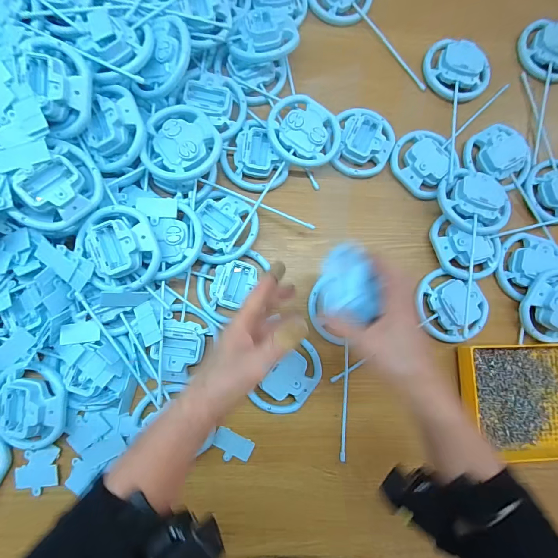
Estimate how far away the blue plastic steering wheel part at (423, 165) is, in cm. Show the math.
Edges: (419, 130), (419, 199)
Real size ≈ 10.2 cm
Size in pixels = 199 - 130 = 69 px
Focal length ≈ 320 px
Depth = focal length · real size / size in pixels = 320 · 10.2 / 69 = 47.3 cm
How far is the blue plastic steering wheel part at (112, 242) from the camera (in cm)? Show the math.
Edges: (117, 204), (117, 291)
Real size ≈ 10.4 cm
Size in pixels = 291 - 204 = 87 px
Depth = focal length · real size / size in pixels = 320 · 10.4 / 87 = 38.3 cm
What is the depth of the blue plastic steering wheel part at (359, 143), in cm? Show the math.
Edges: (363, 108), (363, 178)
Real size ≈ 10.3 cm
Size in pixels = 178 - 108 = 70 px
Depth = focal length · real size / size in pixels = 320 · 10.3 / 70 = 47.1 cm
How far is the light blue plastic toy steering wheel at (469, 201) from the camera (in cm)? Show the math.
Edges: (437, 201), (510, 201)
Real size ≈ 10.3 cm
Size in pixels = 510 - 437 = 73 px
Depth = focal length · real size / size in pixels = 320 · 10.3 / 73 = 45.2 cm
